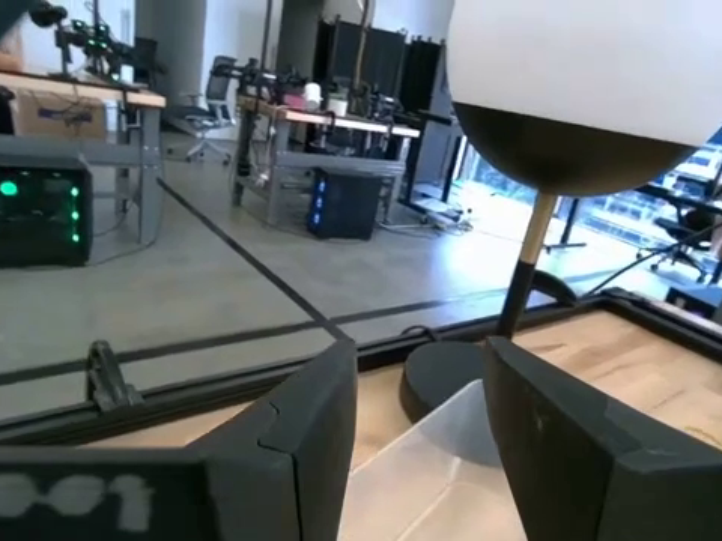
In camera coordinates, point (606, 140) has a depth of 27 centimetres.
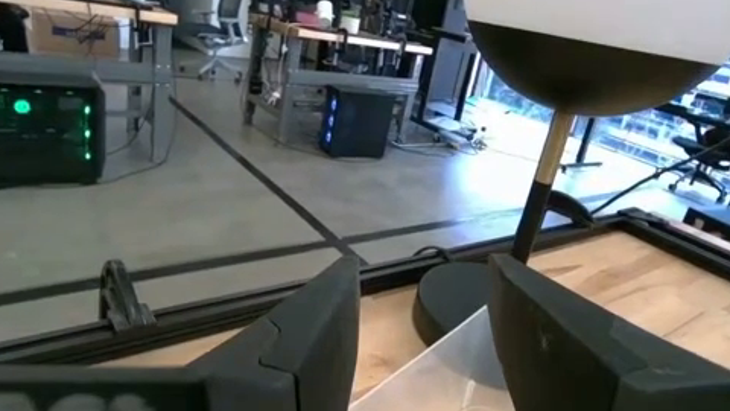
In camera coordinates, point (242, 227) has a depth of 242 centimetres.
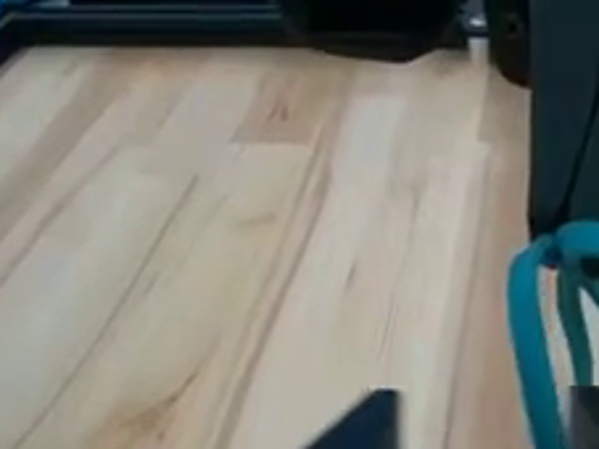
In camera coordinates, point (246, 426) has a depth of 31 centimetres.
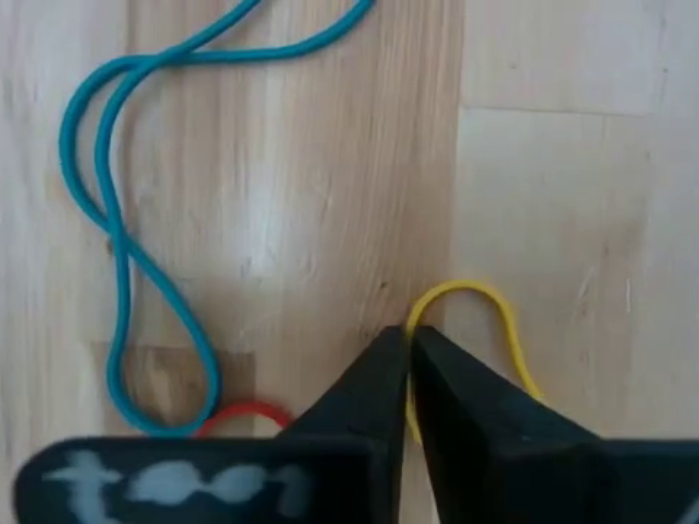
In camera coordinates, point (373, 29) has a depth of 11 centimetres.
